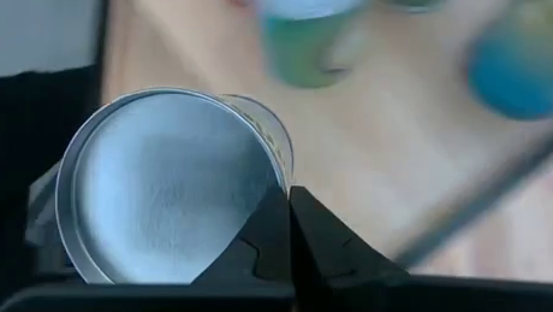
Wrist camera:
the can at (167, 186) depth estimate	12 cm
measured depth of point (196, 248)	12 cm
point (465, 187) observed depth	23 cm
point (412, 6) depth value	25 cm
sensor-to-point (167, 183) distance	12 cm
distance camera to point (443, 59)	25 cm
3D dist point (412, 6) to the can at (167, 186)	20 cm
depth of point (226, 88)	26 cm
